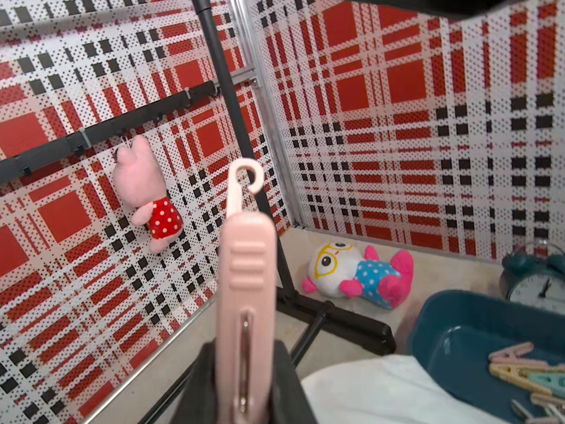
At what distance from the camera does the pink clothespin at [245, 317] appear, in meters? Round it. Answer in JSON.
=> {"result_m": 0.07}
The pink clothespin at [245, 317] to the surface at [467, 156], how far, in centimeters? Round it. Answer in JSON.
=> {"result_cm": 68}
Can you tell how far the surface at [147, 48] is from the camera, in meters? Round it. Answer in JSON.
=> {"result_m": 0.57}
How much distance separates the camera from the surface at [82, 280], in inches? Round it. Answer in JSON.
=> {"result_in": 21}
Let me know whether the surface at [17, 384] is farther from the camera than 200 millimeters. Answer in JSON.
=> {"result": true}
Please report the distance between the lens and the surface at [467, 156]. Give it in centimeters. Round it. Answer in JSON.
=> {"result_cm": 63}
